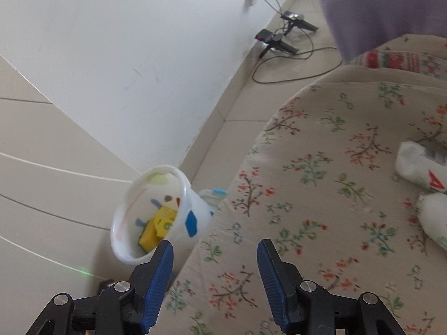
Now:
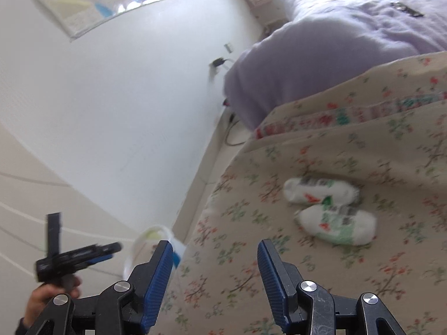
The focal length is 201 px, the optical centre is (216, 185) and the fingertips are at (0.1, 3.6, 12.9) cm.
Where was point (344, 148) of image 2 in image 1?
out of view
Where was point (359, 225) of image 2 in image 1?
out of view
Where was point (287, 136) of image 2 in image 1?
[424, 80]
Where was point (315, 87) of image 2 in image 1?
out of view
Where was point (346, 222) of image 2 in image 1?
out of view
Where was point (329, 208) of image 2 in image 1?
out of view
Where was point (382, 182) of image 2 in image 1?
out of view
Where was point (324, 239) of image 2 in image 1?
[443, 247]
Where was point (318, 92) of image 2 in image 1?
out of view
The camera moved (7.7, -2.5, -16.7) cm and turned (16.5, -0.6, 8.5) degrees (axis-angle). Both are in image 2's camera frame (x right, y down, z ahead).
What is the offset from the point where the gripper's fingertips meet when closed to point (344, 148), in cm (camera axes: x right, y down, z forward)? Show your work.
Same point in image 1: out of view, so can't triangulate
Estimated depth ≈ 22.8 cm
Right of the camera ≈ 17.1 cm
Down from the camera ≈ -4.9 cm
From the fingertips = (right, down, depth) − fingertips = (17.1, -4.9, 22.8) − (0.1, 3.6, 12.9) = (17.0, -8.5, 9.9) cm
If I closed now, would that point be between the fingertips? no
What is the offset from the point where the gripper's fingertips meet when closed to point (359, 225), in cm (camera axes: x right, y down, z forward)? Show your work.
Same point in image 1: out of view, so can't triangulate
Estimated depth ≈ 20.8 cm
Right of the camera ≈ 18.4 cm
Down from the camera ≈ 5.2 cm
From the fingertips = (right, down, depth) − fingertips = (18.4, 5.2, 20.8) − (0.1, 3.6, 12.9) = (18.3, 1.6, 7.9) cm
If I closed now, would that point be between the fingertips? no
